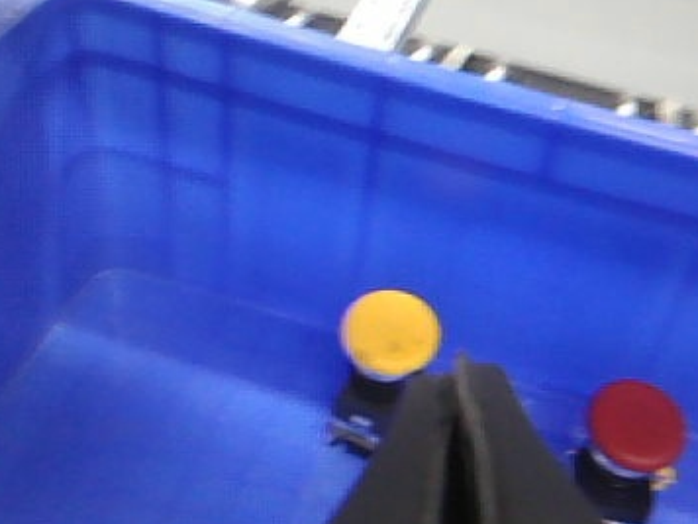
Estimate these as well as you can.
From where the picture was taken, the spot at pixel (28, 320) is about 17.1 inches away.
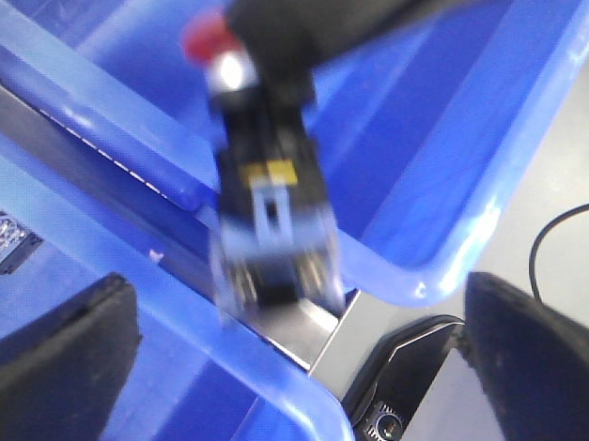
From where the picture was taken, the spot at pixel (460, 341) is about 4.5 inches away.
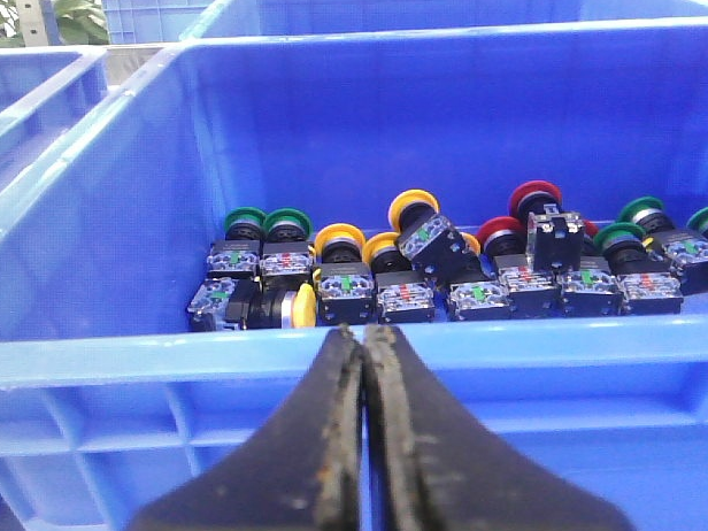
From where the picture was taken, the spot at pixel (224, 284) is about 14.5 inches away.
